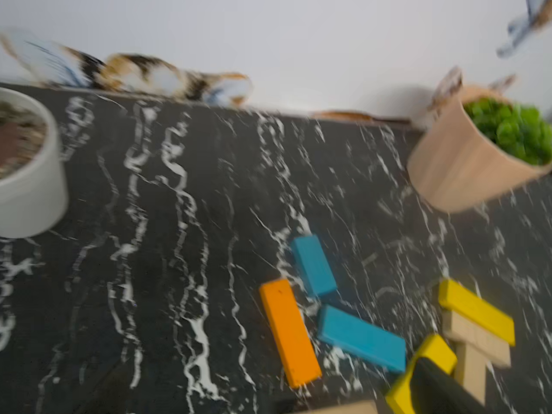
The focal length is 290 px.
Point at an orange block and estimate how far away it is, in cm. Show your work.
Pixel: (301, 366)
Edge pixels: (274, 337), (305, 327)
Span in pixels = √((305 − 274)² + (337 − 327)²) = 33 px
Physical span ≈ 3.1 cm
Distance = focal length × physical span ÷ span in pixels = 290 × 3.1 ÷ 33 = 27.2 cm
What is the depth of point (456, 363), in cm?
31.1
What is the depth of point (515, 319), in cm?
37.0
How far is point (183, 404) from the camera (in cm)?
23.2
